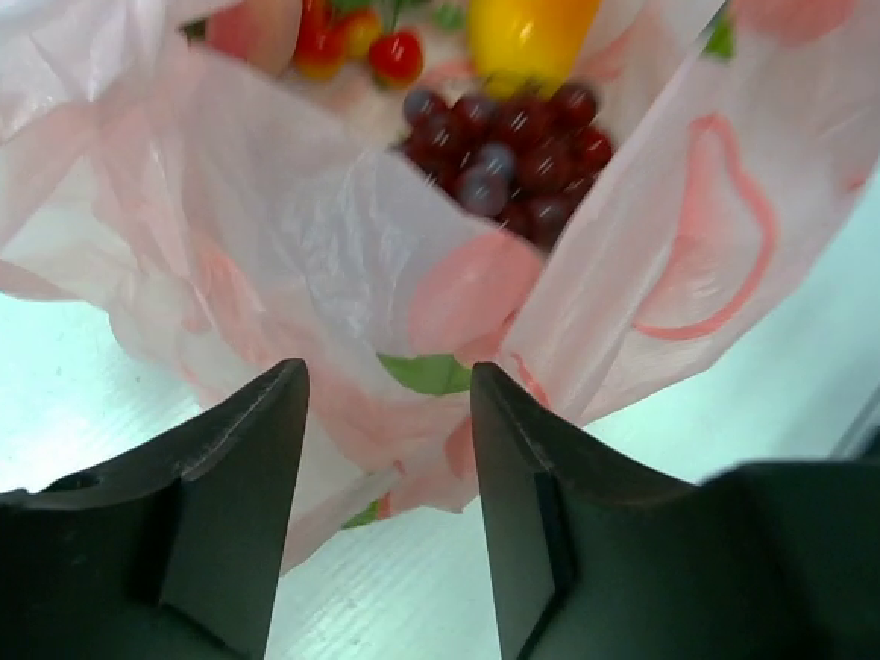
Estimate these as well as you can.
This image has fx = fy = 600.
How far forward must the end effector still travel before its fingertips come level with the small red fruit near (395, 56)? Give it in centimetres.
16.7 cm
